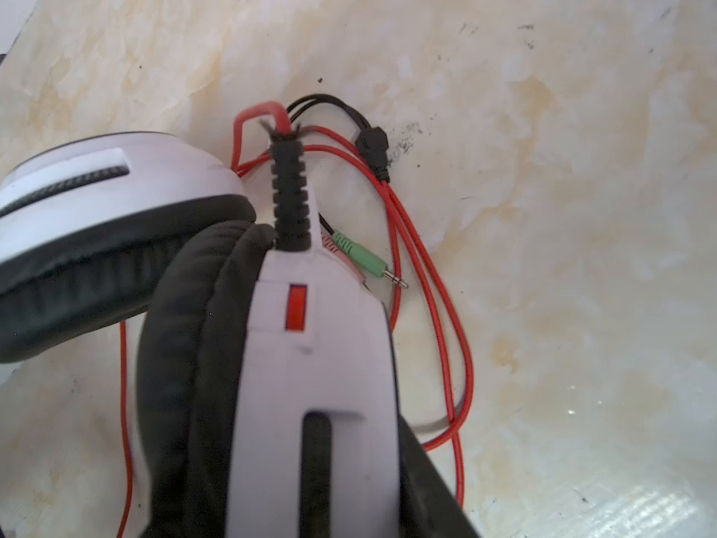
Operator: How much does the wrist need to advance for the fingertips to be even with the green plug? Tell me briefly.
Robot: About 10.8cm along the axis.
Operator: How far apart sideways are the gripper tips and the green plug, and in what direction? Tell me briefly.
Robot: Around 3.1cm right.
